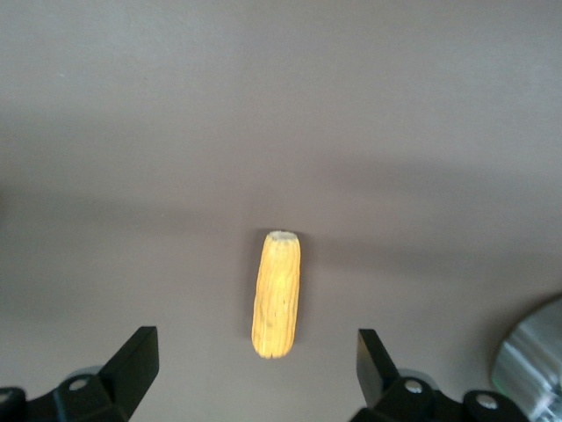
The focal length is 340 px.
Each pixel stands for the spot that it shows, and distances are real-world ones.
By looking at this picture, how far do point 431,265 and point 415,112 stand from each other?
0.176 m

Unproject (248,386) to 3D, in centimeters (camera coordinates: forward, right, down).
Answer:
(46.4, -4.7, 23.9)

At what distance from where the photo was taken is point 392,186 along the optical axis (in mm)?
364

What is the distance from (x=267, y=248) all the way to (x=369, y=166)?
13.7cm

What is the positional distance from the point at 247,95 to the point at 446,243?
0.272 metres

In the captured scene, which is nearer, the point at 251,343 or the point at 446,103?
the point at 446,103

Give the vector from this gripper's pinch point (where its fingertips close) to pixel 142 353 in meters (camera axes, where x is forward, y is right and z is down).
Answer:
(-0.030, -0.045, -0.004)

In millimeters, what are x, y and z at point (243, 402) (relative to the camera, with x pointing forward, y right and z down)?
(475, -56, 267)

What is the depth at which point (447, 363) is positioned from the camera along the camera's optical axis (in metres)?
0.440

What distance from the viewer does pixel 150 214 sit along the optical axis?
15.17 inches

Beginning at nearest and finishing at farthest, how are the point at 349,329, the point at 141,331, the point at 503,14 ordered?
the point at 141,331 < the point at 503,14 < the point at 349,329

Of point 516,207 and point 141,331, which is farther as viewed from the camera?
point 516,207

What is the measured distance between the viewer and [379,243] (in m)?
0.387

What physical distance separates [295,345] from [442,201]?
0.251 meters

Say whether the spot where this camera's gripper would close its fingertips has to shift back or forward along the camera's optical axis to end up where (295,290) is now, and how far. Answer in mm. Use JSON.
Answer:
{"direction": "forward", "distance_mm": 206}

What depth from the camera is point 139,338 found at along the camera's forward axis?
0.446 feet

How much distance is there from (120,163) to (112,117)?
4.8 centimetres

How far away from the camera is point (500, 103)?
0.333 metres

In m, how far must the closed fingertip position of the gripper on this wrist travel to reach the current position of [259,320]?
0.226

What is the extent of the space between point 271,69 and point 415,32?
13.9cm

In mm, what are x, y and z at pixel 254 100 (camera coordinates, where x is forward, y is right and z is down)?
(340, -29, -112)

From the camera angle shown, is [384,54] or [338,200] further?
[338,200]

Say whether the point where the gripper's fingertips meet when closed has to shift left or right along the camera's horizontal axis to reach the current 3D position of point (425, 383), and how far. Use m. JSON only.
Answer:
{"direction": "right", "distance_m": 0.055}

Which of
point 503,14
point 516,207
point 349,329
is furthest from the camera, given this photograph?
point 349,329

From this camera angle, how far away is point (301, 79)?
1.090ft

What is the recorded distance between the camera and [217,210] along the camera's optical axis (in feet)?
1.249

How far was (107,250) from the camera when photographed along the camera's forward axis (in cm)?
40.2
